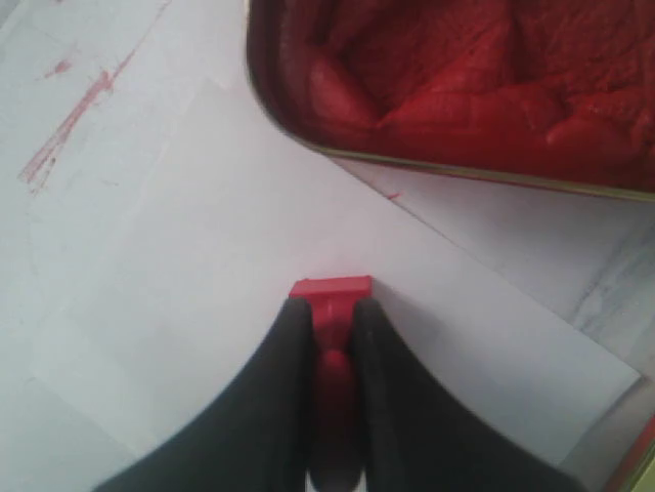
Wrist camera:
**Depth of the point at column 248, row 470 from the viewer?**
Approximately 62 mm

**From the camera, how far is the red stamp @ column 332, row 297?**
Approximately 116 mm

**How far is the red stamp @ column 332, row 297 to the white paper @ column 225, row 297?**
Approximately 35 mm

**I'd like the distance from the camera to the point at column 163, row 314.**
Approximately 138 mm

